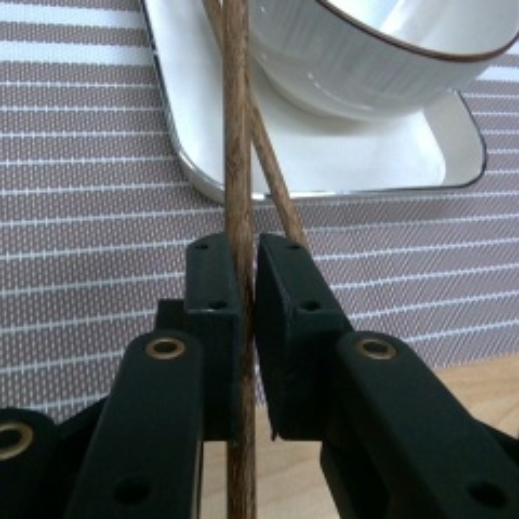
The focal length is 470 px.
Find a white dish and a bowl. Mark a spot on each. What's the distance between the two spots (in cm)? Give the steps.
White dish: pixel (414, 152), depth ≈ 22.4 cm
Bowl: pixel (362, 59), depth ≈ 15.6 cm
Offset across the image ≈ 5.1 cm
Depth offset = 22.4 - 15.6 = 6.8 cm
Straight-line distance = √(offset across the image² + depth offset²) = √(5.1² + 6.8²) = 8.5 cm
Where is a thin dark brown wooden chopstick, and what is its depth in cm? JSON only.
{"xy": [286, 202], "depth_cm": 16.6}
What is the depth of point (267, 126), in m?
0.207
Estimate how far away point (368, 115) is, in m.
0.185
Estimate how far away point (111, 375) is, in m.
0.151
